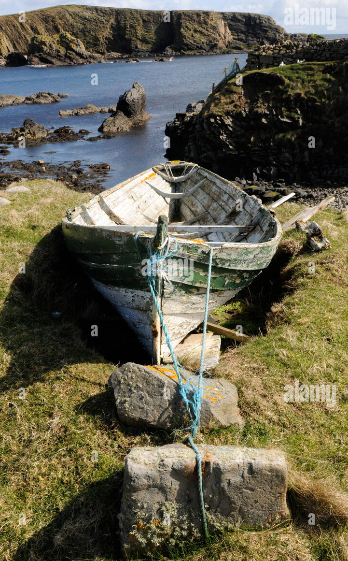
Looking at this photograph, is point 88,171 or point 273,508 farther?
point 88,171

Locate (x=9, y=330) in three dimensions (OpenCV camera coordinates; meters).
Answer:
(-2.61, 0.79, 6.81)

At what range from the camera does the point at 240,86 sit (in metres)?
23.7

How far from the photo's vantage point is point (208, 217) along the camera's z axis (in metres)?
10.5

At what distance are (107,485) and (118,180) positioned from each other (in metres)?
21.0

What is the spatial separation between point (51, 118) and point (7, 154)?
15.5 metres

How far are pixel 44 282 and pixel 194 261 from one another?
3.18 metres

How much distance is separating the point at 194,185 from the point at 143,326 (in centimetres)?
559

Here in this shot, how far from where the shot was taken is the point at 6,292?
7464 mm

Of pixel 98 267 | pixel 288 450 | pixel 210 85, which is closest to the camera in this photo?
pixel 288 450

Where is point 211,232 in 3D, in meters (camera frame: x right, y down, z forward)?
(0.83, -1.06, 9.62)

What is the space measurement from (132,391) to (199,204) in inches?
267

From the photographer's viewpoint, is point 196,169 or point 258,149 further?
point 258,149

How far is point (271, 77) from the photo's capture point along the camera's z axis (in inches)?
899

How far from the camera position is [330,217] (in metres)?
11.3

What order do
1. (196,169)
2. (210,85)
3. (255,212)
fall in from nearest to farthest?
(255,212)
(196,169)
(210,85)

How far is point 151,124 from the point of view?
3841cm

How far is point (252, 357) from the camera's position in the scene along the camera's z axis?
6461mm

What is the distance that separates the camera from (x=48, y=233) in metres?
9.27

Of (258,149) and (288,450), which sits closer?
(288,450)

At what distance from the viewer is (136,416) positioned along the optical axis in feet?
16.5

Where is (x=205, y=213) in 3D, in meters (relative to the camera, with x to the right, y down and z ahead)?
(0.77, -1.61, 10.50)

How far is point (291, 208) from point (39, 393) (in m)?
9.13
